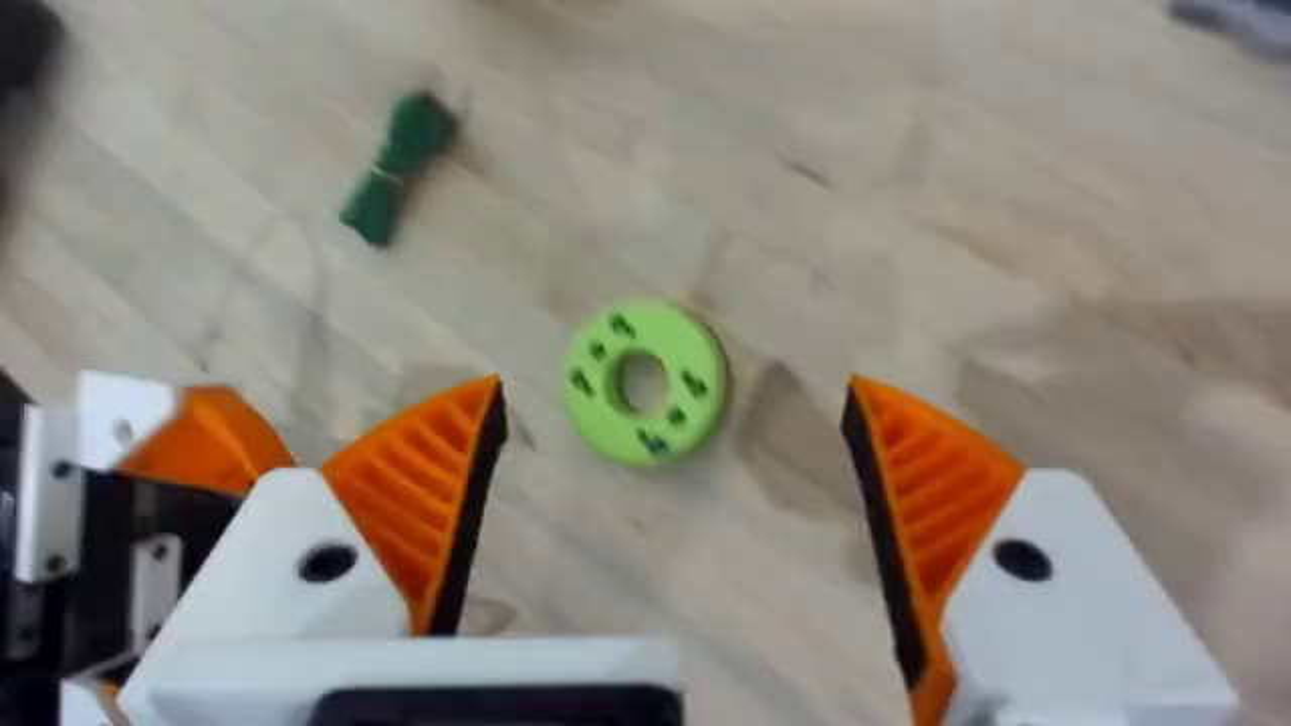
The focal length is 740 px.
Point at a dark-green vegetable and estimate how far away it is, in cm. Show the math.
Location: (394, 166)
Edges: (356, 231), (438, 101)
Size in pixels = √((438 − 356)² + (231 − 101)²) = 154 px
Real size ≈ 9.4 cm
Distance = focal length × real size / size in pixels = 740 × 9.4 / 154 = 45.2 cm
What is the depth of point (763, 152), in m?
0.38
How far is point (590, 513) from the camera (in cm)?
42.4
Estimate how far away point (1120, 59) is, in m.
0.32
